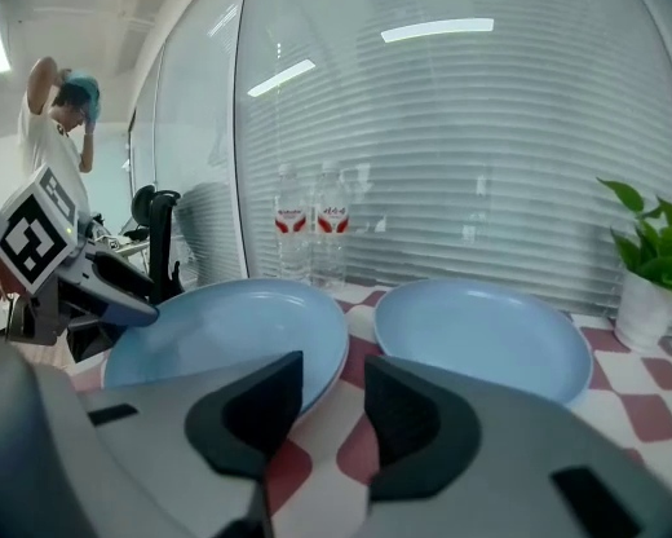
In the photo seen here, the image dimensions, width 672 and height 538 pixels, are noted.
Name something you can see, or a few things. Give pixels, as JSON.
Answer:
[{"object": "person", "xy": [58, 126]}]

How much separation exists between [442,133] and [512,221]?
0.186m

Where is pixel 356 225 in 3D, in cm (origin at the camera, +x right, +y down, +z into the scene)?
(4.2, -9.0, 39.8)

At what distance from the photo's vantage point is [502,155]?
226mm

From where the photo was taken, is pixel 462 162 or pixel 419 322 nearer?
pixel 419 322

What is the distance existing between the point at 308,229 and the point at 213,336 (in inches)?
8.69

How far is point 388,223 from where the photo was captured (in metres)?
0.362

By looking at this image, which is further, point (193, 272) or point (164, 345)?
point (193, 272)

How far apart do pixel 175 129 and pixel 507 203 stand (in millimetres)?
1329

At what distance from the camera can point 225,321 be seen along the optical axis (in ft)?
0.653

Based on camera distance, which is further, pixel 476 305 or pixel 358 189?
pixel 358 189

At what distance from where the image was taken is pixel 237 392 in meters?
0.057

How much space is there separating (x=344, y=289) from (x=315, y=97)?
0.414 meters

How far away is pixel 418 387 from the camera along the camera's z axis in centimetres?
6.3

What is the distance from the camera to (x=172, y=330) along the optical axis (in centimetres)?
17.3

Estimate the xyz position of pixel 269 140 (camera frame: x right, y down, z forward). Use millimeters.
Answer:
(-172, -331, 433)

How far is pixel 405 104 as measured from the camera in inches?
10.59

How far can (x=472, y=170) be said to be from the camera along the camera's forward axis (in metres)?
0.259
